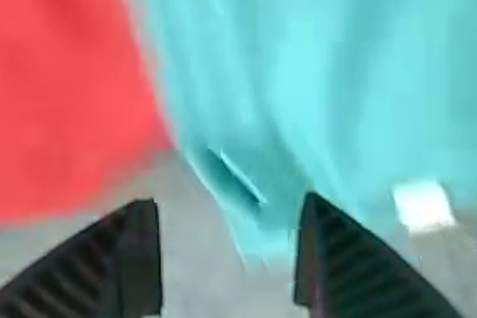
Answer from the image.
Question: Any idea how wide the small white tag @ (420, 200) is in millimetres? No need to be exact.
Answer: 15mm.

